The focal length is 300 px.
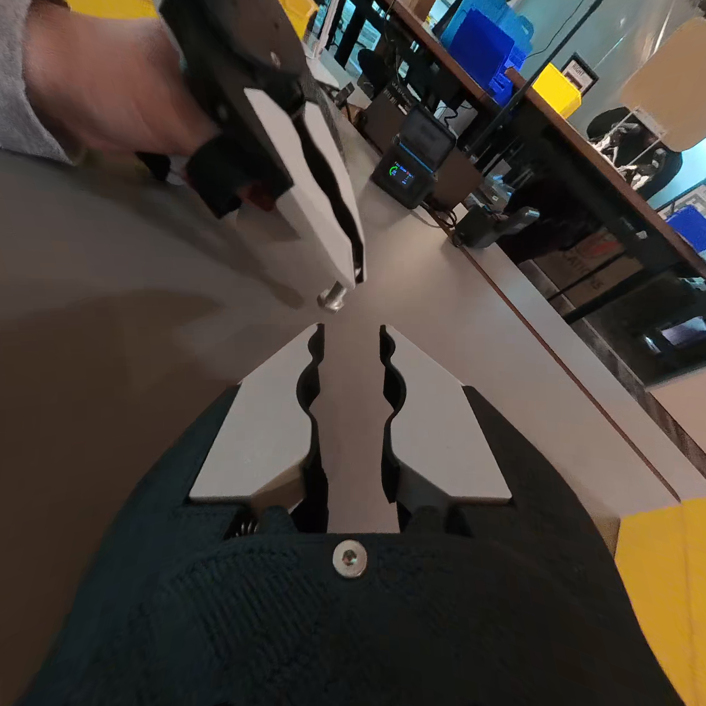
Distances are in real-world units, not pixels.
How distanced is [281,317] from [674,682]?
302mm

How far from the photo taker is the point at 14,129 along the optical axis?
0.146m

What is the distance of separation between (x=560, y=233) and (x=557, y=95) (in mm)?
640

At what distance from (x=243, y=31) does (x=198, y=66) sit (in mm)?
31

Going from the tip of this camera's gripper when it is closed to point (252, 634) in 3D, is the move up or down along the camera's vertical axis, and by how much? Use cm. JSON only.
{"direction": "down", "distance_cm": 5.3}

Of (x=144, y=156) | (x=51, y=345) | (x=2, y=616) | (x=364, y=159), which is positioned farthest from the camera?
(x=364, y=159)

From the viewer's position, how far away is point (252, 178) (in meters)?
0.144

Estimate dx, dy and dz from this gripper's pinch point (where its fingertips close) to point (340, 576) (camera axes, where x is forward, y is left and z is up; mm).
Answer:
(-105, 2, -50)

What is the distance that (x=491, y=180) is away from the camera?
3.381 m

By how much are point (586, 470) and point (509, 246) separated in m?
1.583

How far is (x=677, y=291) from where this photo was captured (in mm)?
2826

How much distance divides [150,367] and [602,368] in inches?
25.84

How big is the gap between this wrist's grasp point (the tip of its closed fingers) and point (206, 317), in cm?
8.7

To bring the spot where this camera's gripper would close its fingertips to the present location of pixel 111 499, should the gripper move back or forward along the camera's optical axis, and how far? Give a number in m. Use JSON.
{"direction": "back", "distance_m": 0.041}

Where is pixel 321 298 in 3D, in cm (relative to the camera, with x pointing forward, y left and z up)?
(20.0, 2.1, 3.7)

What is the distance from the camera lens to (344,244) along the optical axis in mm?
165

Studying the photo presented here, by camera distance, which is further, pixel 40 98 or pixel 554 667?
pixel 40 98

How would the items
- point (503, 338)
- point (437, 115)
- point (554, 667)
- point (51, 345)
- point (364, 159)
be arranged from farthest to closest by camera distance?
point (437, 115)
point (364, 159)
point (503, 338)
point (51, 345)
point (554, 667)

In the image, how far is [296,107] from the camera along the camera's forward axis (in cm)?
16.7

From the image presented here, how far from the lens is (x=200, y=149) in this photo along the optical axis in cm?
14.0

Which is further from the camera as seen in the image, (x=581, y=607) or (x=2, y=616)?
(x=2, y=616)

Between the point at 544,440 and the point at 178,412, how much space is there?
0.324 m

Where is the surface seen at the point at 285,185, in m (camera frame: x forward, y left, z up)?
(0.139, 0.031, 0.078)

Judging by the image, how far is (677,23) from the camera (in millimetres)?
2272

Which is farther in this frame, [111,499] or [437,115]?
[437,115]

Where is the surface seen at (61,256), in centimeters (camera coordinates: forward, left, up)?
(14.7, 14.4, 4.8)

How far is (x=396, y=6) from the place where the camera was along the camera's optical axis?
138.5cm
